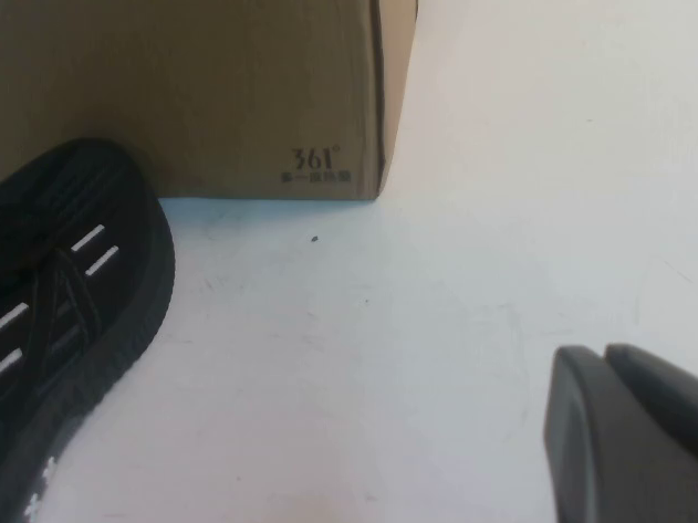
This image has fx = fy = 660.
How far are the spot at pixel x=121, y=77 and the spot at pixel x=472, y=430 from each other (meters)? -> 0.227 m.
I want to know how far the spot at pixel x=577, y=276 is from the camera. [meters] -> 0.306 m.
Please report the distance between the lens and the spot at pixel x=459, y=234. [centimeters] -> 33.4 cm.
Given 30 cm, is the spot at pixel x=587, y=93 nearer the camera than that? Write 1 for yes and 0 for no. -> 0
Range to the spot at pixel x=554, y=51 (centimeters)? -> 46.6 cm.
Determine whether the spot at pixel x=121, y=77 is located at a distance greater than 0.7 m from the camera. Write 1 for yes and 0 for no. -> 0
